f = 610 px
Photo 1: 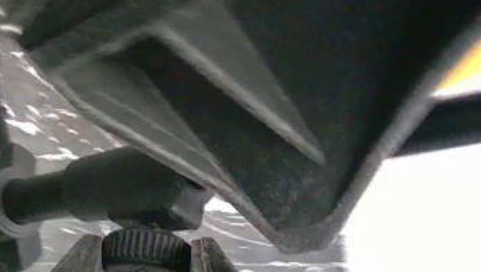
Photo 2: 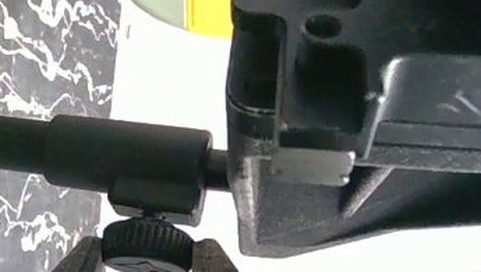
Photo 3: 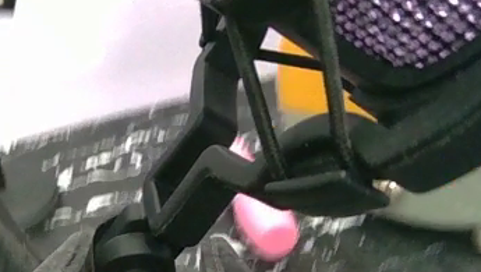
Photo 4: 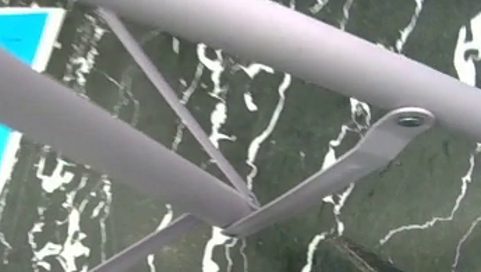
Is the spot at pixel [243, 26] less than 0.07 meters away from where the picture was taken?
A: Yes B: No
B

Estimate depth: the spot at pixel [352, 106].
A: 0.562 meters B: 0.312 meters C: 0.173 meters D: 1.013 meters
B

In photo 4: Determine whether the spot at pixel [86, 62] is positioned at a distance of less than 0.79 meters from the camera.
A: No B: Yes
B

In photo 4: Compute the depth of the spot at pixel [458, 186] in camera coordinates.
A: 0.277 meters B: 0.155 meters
A

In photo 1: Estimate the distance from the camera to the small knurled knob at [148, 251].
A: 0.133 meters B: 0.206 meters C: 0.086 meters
A

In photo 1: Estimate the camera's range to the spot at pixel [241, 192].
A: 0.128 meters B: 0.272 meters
A

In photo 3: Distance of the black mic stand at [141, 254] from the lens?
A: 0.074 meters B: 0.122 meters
B

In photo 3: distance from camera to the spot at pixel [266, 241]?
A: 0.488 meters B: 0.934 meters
A

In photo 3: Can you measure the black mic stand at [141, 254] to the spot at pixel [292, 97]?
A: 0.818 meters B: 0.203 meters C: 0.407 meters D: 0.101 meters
C

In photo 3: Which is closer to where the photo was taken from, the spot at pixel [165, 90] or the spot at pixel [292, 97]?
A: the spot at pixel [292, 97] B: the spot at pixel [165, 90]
A

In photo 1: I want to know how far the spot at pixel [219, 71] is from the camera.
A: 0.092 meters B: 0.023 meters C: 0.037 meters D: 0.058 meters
A

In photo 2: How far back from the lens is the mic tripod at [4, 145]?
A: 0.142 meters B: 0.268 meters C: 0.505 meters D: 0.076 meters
A

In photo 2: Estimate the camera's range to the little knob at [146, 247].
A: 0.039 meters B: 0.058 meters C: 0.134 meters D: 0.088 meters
C

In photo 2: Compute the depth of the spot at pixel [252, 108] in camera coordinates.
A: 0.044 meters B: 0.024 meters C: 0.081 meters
C

